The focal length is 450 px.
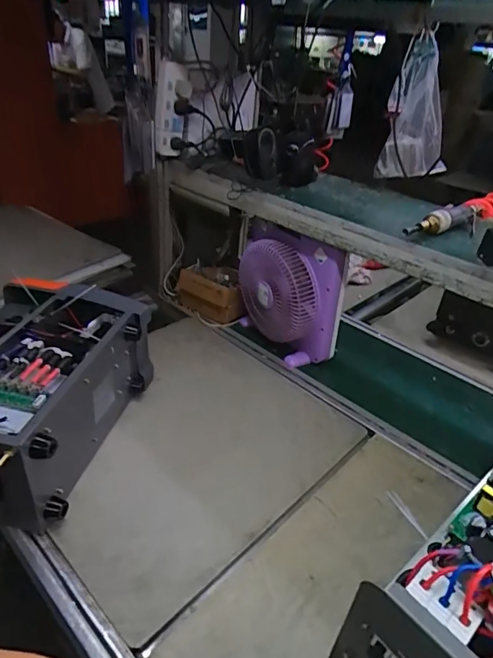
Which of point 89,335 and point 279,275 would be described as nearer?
point 89,335

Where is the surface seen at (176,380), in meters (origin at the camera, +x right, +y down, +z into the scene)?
(-0.164, 0.120, 1.046)

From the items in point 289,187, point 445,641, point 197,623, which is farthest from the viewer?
point 289,187

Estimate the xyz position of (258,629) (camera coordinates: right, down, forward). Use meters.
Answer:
(0.017, 0.417, 0.624)

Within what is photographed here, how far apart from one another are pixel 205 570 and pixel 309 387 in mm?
510

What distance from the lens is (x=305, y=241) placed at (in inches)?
40.13

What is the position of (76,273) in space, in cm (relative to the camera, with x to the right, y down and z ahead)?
(-47.3, -15.6, 125.1)

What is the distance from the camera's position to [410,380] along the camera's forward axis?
3.918 feet

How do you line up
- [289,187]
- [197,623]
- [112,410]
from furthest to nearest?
[289,187], [112,410], [197,623]

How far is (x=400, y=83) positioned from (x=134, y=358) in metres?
0.893

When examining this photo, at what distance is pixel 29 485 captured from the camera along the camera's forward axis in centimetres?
65.5

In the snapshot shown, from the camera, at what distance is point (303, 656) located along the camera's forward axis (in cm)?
60.0

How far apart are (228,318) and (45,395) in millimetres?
630

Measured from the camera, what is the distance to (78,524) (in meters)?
0.729

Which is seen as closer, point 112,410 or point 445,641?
point 445,641

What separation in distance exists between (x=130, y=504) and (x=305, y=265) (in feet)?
2.086

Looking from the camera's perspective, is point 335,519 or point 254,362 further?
point 254,362

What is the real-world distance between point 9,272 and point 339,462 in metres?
1.036

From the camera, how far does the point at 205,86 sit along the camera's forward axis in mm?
1156

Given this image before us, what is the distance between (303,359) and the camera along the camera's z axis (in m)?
1.148

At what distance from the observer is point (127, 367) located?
926 mm

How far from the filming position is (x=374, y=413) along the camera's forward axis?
3.388ft

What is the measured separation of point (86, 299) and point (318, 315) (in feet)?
1.697
